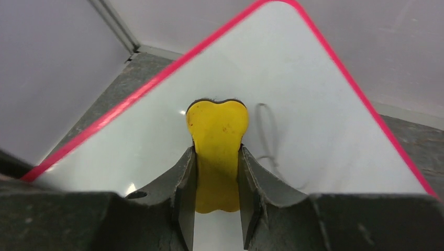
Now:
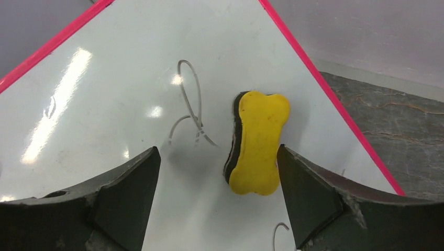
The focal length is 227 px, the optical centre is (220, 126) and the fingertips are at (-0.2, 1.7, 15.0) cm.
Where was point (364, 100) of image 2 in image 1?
[400, 136]
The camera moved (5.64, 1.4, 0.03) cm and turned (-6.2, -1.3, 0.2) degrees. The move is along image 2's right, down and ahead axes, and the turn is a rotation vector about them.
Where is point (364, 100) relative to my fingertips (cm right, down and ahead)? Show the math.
Same point in image 1: (400, 136)
Lens distortion: small
Corrected for the turn = (400, 136) rotated by (6.2, 1.3, -0.2) degrees = (409, 111)
Shift in x = 409 - 364 = 45 px
Pixels from centre = 409 - 220 = 189 px
Depth = (focal length · move right - pixels from centre · move ahead) / shift = (227 · 5.64 - 189 · 0.03) / 45 = (1280.28 - 5.67) / 45 = 1274.61 / 45 = 28.3 cm
Right of the camera ≈ 18.2 cm
Down from the camera ≈ -3.3 cm
Offset = (right, down, depth) - fingertips = (18.2, -3.3, 28.3) - (-0.2, 1.7, 15.0) = (18.4, -5.0, 13.3) cm
Would closing now pinch that exact spot? no
